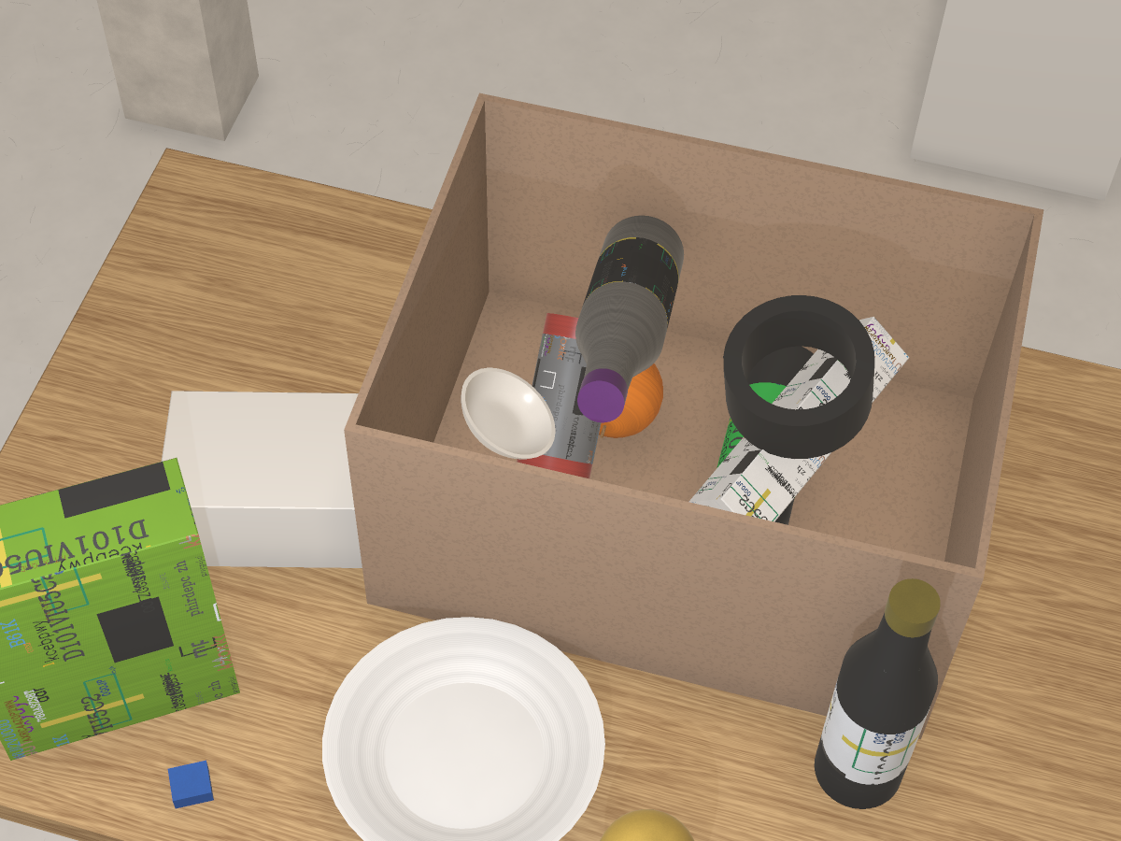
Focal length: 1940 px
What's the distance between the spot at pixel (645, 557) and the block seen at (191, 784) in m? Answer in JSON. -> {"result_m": 0.34}
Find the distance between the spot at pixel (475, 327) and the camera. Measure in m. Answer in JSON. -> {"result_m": 1.53}
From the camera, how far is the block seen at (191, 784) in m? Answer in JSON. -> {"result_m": 1.29}
